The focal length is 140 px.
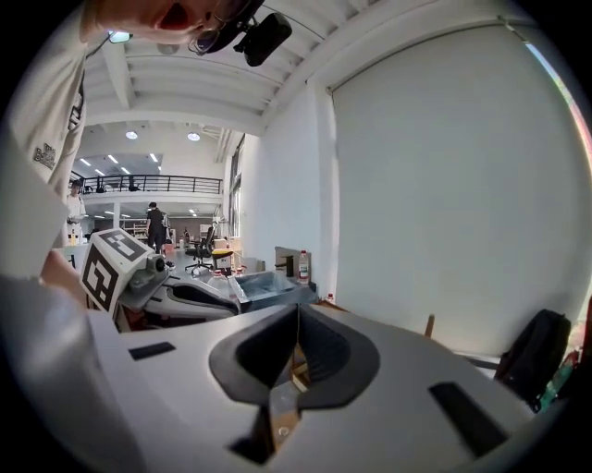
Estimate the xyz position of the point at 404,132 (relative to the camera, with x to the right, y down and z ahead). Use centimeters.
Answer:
(68.3, -67.0, 62.9)

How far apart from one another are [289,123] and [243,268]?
1.873m

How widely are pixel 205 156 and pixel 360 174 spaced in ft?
26.593

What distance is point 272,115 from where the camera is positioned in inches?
65.44

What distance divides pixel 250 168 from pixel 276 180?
1.348 m

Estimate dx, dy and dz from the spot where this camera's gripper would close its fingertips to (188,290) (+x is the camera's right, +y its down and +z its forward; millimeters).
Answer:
(-155, 25, 64)

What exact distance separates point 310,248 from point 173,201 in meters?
7.988

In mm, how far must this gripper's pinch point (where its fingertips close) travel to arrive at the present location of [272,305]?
774

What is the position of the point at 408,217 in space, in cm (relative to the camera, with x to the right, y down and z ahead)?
(65.0, -11.9, 68.7)

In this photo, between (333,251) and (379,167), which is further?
(333,251)

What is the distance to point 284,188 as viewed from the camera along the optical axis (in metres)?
1.439

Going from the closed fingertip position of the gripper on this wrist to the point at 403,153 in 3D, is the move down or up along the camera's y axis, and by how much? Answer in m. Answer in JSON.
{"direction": "up", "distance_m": 0.575}

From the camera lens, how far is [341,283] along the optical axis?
108.1cm

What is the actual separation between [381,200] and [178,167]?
27.297ft

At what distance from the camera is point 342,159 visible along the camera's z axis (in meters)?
1.043

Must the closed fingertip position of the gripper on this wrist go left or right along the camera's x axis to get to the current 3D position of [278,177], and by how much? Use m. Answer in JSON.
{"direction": "left", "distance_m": 0.202}

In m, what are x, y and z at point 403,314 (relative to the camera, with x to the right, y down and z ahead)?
(0.663, 0.477, 0.680)

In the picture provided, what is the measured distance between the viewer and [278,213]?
1550 mm

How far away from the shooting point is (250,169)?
2.545 metres

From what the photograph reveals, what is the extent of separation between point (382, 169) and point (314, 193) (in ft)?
1.675

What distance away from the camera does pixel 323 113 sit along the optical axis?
102.1 centimetres

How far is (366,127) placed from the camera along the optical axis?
836 mm

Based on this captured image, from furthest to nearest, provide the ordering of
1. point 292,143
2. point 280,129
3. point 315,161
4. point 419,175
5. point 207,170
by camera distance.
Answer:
1. point 207,170
2. point 280,129
3. point 292,143
4. point 315,161
5. point 419,175

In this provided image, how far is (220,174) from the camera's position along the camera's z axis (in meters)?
6.589

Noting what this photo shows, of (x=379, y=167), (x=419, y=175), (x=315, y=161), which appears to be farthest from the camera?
(x=315, y=161)

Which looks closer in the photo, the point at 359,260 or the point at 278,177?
the point at 359,260

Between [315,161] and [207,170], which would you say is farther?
[207,170]
